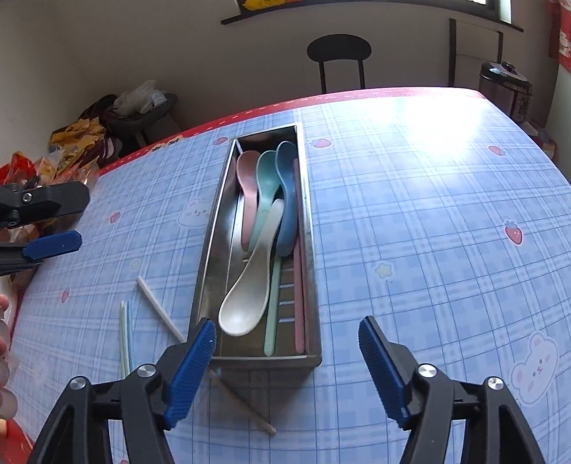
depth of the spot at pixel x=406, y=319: 178 millimeters
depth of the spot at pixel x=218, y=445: 145 millimeters
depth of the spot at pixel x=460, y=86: 991 millimeters
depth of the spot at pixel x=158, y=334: 219 millimeters
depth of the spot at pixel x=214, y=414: 162 millimeters
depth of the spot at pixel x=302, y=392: 163 millimeters
